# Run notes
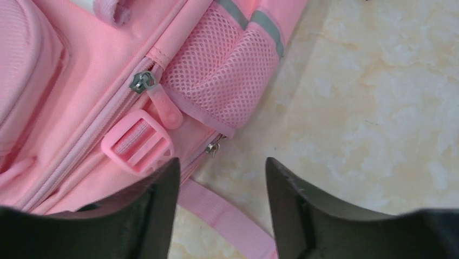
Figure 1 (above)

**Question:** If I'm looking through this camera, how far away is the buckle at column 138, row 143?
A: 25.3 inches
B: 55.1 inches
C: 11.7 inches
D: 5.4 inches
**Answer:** D

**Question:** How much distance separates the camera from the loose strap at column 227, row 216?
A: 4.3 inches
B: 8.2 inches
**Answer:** B

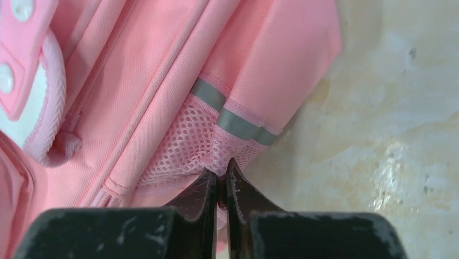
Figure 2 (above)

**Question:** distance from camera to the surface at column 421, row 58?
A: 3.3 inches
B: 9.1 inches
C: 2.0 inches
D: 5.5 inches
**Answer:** D

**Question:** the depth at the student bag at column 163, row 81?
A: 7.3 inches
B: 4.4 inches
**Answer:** B

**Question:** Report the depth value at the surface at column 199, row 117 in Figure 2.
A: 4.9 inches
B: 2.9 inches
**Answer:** A

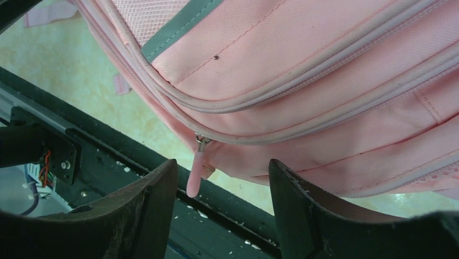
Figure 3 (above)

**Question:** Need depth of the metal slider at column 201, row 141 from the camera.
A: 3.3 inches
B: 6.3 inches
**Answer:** B

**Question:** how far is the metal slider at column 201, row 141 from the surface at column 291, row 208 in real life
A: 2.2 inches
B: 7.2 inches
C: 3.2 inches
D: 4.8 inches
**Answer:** C

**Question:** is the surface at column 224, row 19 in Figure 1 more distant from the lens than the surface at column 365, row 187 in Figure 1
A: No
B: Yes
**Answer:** A

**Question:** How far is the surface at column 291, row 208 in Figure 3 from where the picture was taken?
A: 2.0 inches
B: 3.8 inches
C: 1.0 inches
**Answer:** B

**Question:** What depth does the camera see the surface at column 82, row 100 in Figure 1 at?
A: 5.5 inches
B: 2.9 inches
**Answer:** A

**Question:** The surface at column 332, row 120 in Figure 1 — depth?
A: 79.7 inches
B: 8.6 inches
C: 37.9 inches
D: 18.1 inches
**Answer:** B

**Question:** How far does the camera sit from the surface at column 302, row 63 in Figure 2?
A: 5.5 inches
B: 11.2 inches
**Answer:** A

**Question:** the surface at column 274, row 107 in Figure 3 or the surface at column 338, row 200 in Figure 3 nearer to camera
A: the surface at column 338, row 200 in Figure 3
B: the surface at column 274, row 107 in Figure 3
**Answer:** A

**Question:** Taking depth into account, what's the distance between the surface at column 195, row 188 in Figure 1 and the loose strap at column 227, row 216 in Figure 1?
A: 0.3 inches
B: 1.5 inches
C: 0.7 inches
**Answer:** B

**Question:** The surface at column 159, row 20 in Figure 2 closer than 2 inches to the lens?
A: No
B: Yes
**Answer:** A

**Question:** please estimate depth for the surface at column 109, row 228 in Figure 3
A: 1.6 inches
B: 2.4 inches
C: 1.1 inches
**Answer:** B

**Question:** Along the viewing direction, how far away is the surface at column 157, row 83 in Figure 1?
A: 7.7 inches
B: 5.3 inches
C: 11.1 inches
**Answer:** B

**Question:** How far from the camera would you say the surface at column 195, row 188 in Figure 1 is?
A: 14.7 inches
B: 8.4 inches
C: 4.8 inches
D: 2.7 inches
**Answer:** B

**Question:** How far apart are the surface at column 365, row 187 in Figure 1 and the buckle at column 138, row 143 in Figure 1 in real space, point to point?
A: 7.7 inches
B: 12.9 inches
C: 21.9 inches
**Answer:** A

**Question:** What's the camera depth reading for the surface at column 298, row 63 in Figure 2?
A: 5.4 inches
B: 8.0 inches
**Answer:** A

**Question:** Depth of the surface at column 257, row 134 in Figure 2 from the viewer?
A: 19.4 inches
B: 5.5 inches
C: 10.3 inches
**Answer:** B

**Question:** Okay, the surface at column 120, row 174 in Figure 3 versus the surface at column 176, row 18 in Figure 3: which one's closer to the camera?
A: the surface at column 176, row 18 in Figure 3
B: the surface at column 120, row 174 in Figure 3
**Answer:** A

